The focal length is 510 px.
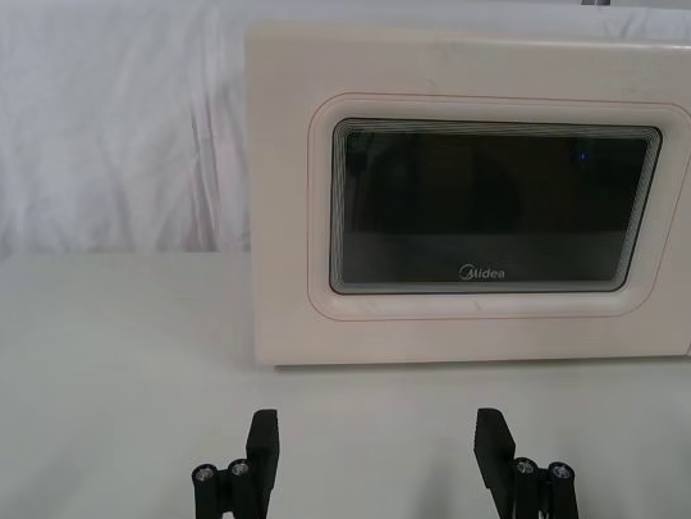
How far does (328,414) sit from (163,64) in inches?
18.79

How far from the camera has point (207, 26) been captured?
600mm

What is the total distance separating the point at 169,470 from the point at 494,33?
0.339m

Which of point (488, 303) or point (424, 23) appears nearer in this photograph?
point (488, 303)

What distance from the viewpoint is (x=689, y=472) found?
32.0 cm

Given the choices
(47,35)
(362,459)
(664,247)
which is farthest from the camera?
(47,35)

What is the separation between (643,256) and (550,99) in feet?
0.489

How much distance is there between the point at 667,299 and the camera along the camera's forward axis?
0.391 m

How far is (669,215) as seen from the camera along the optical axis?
364mm

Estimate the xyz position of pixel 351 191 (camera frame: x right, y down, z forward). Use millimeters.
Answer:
(4, -45, 339)

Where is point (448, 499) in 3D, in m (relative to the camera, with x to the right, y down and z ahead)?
(0.061, 0.142, 0.301)

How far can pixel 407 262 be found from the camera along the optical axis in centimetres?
36.7

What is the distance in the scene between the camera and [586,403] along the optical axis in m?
0.375

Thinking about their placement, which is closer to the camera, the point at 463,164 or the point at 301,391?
the point at 463,164

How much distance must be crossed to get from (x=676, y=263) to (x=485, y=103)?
200 mm

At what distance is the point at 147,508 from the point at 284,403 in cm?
11.4

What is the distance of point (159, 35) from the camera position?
0.601 metres

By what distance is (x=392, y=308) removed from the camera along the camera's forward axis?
1.234 feet

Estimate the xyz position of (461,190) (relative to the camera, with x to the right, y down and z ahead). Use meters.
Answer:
(0.079, -0.048, 0.347)

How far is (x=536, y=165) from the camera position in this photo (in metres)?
0.344

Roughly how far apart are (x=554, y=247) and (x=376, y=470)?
202 millimetres

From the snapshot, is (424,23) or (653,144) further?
(424,23)

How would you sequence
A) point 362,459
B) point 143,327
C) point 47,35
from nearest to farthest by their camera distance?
point 362,459 → point 143,327 → point 47,35
